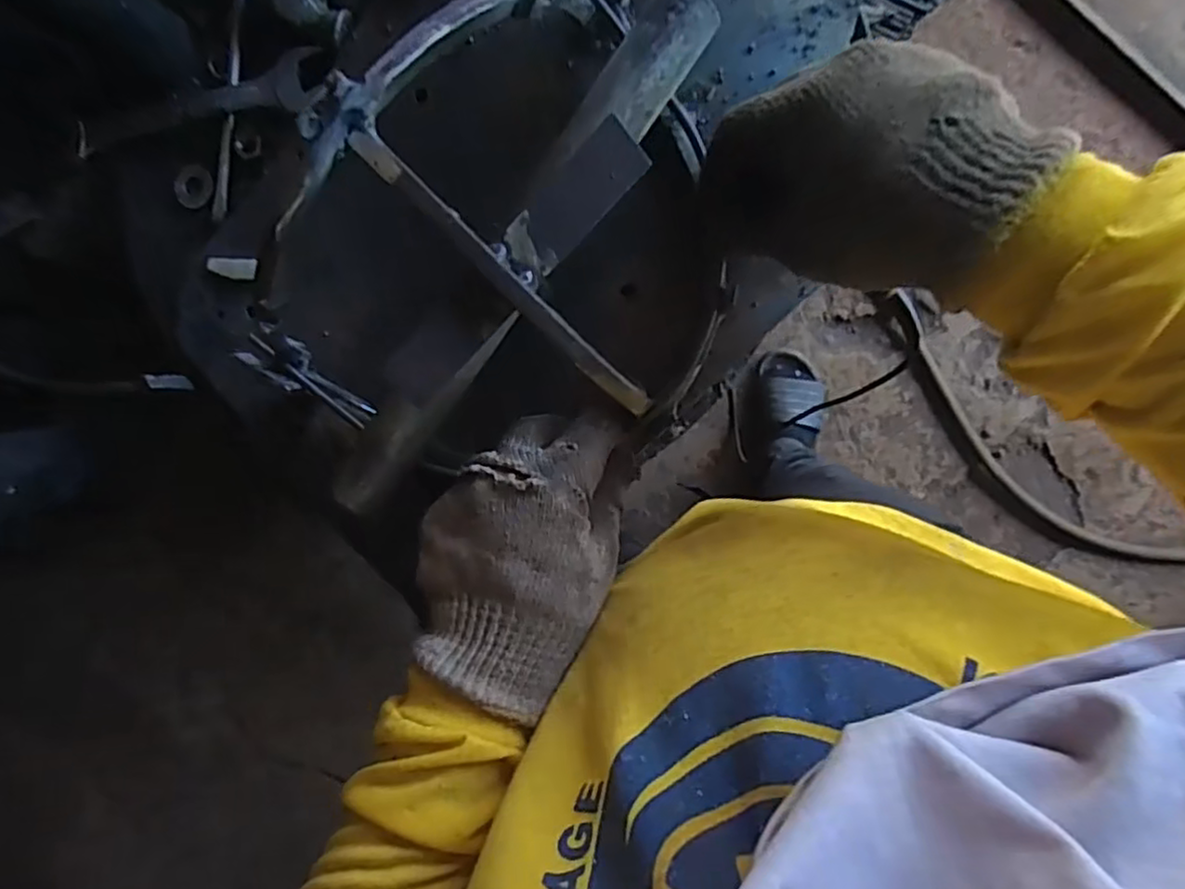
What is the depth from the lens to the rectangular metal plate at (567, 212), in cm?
28.0
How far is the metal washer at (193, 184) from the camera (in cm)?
43.7
